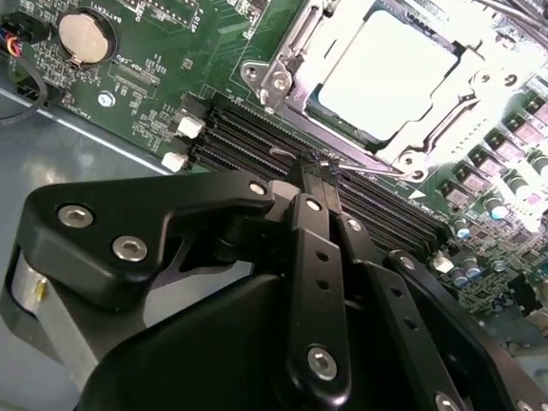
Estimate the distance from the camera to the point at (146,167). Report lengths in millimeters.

186

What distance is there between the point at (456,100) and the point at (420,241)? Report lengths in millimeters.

81

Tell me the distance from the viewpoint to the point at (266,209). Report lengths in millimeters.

111

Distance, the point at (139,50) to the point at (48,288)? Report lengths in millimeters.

124

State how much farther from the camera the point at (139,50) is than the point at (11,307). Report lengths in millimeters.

84

